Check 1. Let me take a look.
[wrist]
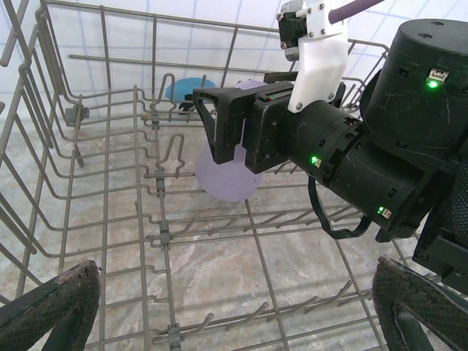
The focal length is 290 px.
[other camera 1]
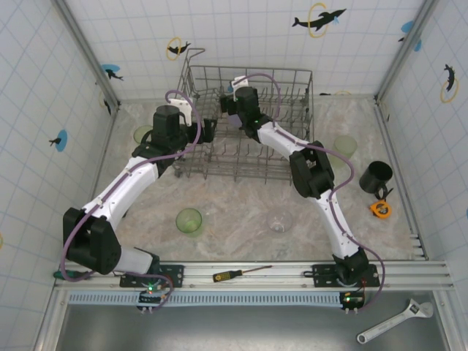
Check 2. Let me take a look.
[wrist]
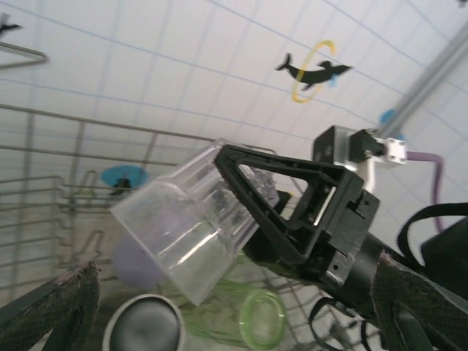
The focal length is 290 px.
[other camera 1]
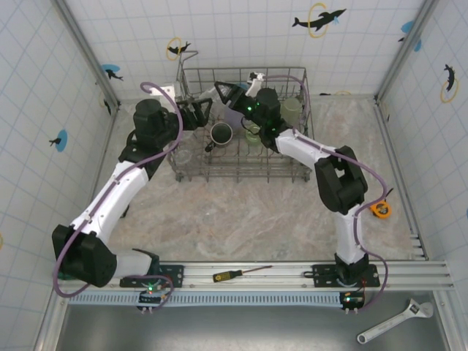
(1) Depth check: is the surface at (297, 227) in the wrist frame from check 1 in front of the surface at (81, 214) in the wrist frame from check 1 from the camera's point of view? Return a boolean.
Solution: False
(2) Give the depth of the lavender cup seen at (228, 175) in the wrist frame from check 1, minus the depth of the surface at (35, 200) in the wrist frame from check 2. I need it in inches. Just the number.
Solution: -4.8
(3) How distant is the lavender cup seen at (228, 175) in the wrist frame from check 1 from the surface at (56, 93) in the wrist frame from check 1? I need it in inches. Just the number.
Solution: 10.3
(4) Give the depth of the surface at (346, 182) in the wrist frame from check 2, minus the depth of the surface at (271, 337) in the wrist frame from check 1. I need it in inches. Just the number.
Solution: -5.8
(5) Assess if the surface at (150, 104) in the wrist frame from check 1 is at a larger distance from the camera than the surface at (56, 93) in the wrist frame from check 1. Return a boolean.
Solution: True
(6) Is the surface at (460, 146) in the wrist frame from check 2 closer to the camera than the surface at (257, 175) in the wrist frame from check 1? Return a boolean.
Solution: False
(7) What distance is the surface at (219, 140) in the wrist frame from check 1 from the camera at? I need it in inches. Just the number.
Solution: 9.2
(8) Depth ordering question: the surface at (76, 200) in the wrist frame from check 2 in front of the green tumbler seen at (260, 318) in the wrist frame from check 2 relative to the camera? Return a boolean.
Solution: False
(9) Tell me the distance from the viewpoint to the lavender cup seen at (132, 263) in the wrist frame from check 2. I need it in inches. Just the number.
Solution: 14.1
